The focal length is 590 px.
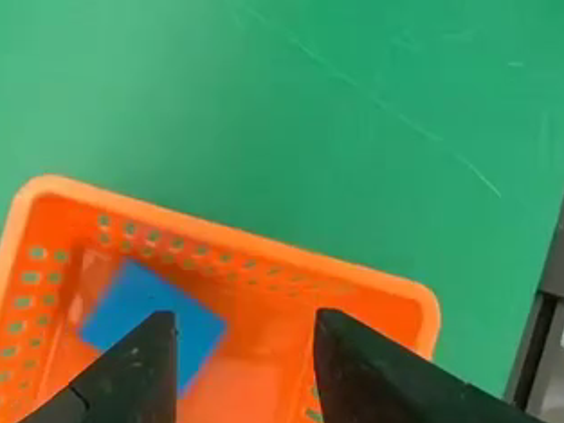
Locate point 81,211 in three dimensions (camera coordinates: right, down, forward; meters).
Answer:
(-0.056, 0.000, 0.158)

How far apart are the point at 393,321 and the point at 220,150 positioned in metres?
0.088

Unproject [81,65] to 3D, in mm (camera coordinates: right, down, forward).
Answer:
(-71, -52, 202)

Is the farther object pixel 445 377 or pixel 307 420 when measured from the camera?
pixel 307 420

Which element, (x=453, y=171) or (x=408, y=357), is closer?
(x=408, y=357)

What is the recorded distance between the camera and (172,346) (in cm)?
8.8

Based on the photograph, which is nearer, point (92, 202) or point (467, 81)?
point (92, 202)

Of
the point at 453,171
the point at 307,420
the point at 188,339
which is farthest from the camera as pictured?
the point at 453,171

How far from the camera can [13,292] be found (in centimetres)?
15.0

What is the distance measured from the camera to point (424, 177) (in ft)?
0.775

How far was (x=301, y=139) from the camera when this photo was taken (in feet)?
0.733

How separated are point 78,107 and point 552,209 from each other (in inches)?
7.43

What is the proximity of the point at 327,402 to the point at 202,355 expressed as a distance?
0.300ft

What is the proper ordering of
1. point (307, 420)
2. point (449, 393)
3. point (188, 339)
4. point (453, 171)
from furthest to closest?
point (453, 171) > point (307, 420) > point (188, 339) > point (449, 393)

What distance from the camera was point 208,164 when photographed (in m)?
0.213

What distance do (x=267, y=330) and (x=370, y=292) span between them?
59 mm

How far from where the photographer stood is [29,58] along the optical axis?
197 mm

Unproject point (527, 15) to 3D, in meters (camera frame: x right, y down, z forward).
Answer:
(0.095, -0.077, 0.250)

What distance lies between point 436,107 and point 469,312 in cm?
8.1

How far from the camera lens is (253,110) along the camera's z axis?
0.218 metres

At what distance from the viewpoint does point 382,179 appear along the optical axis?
0.232 meters

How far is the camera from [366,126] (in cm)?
23.0
